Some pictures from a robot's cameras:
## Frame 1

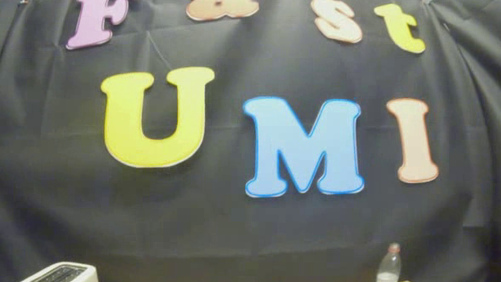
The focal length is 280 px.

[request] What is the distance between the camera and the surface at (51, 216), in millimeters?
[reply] 657mm
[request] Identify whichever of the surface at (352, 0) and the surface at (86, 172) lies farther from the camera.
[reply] the surface at (352, 0)
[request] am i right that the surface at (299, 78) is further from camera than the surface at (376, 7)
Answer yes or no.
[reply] no
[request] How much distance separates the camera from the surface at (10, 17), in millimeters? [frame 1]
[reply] 805mm
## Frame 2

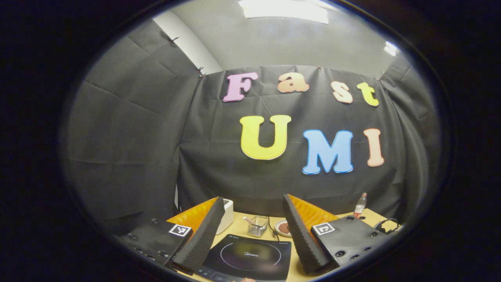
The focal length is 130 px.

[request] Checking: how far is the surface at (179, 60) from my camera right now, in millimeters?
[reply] 899mm
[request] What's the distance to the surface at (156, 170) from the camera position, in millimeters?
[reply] 665mm
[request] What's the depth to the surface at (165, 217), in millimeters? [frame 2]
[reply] 596mm
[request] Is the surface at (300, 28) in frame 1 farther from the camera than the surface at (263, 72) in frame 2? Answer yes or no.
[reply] no
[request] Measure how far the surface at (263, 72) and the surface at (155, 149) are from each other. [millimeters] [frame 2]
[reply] 1220mm
